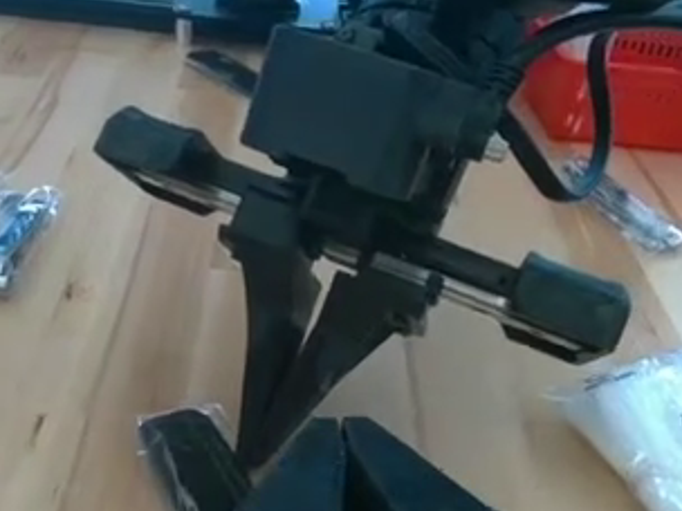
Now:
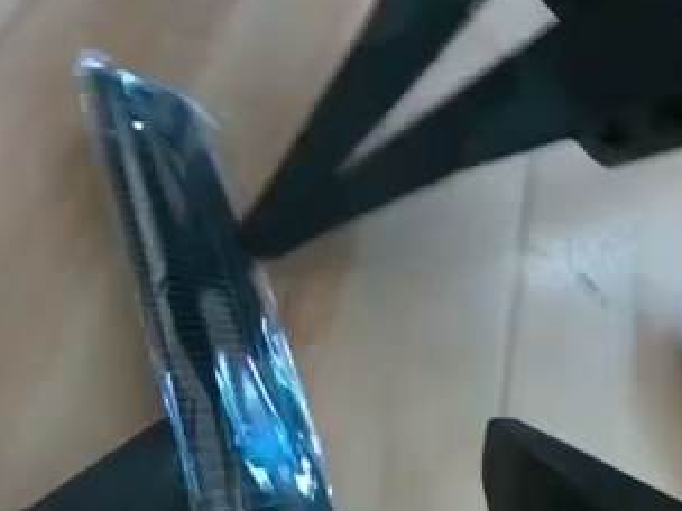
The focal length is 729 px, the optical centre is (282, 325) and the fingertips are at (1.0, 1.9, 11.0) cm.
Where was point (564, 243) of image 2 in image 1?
[447, 395]
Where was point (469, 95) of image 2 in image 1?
[314, 336]
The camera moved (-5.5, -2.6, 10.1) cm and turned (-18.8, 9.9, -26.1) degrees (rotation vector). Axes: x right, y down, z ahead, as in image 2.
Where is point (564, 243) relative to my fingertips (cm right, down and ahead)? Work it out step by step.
In image 1: (447, 395)
Lens distortion: small
With the camera's turn undone = (447, 395) rotated by (18.8, -9.9, 26.1) degrees = (329, 199)
Shift in x = 329 - 564 = -235 px
Pixels from centre = 329 - 282 = 47 px
Depth = (focal length * move right - pixels from centre * move ahead) / shift = (729 * (-5.5) - 47 * 10.1) / (-235) = (-4009.5 - 474.7) / (-235) = -4484.2 / (-235) = 19.1 cm
Right of the camera = (x - centre x) * depth / focal length = (564 - 282) * 19.1 / 729 = 7.4 cm
Down from the camera = (y - centre y) * depth / focal length = (243 - 325) * 19.1 / 729 = -2.1 cm
From the fingertips = (right, down, depth) - fingertips = (7.4, -2.1, 19.1) - (1.0, 1.9, 11.0) = (6.4, -4.0, 8.1) cm
Between the fingers? no
